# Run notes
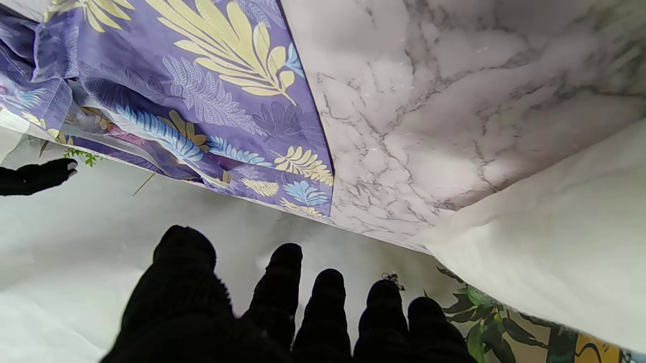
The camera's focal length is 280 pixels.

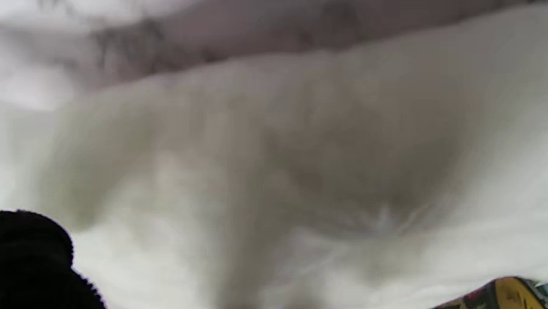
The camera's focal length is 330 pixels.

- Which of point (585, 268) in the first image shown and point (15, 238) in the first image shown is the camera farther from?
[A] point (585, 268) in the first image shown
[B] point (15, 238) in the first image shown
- B
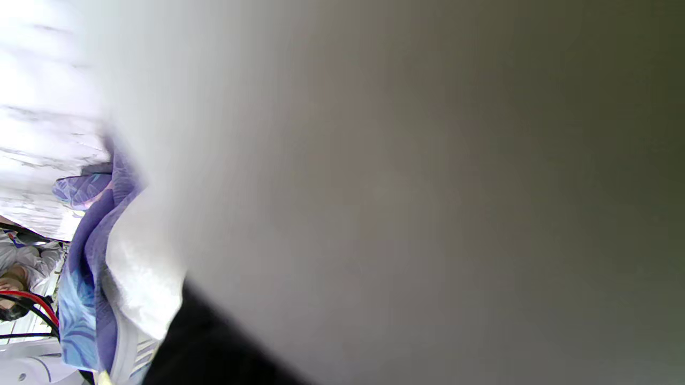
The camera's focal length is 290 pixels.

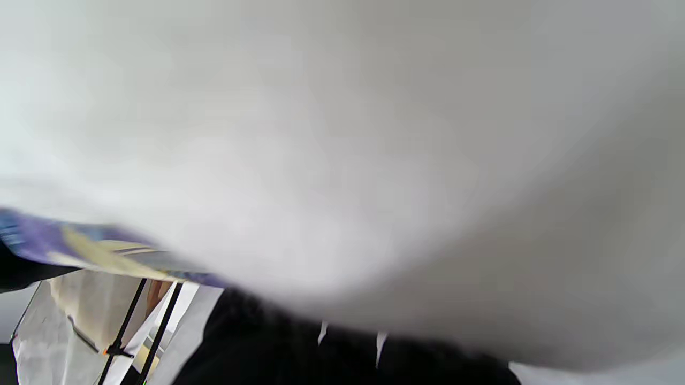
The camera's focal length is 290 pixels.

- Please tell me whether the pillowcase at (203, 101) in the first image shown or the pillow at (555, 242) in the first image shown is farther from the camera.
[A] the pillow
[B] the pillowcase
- B
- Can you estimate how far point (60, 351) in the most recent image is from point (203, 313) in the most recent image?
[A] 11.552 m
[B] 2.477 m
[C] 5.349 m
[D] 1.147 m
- D
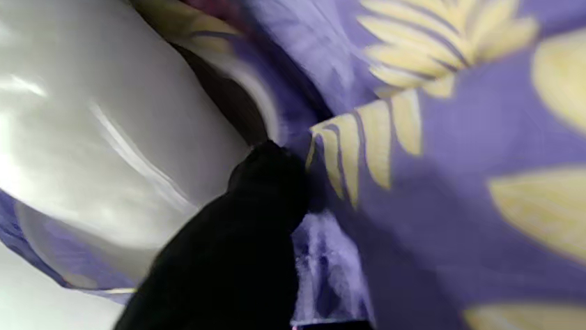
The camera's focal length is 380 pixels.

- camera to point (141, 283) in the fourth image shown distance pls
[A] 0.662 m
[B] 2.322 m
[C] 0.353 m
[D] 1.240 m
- D
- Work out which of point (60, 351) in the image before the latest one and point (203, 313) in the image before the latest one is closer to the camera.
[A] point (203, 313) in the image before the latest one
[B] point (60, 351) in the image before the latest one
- A
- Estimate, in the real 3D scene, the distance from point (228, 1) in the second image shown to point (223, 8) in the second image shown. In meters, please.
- 0.003 m.
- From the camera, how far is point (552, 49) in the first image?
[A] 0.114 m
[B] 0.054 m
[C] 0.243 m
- A
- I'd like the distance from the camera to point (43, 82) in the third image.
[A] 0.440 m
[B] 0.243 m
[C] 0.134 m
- C
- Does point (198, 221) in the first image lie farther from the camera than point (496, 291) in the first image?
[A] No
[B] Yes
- B
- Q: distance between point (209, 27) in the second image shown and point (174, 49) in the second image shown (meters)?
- 0.019 m.
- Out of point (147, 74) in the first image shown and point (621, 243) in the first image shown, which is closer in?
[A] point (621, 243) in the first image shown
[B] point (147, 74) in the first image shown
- A
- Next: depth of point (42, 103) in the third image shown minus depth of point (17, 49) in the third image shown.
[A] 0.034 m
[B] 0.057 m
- A
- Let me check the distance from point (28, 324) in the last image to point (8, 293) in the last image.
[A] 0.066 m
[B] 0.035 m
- A
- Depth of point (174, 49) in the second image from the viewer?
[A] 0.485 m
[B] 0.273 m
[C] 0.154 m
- C
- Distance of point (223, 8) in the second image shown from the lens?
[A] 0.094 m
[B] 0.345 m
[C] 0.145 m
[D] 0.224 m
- C
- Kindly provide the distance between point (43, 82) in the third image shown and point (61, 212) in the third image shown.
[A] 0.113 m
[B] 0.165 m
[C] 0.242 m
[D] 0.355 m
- D
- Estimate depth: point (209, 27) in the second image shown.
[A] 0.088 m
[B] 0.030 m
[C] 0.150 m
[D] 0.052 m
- C
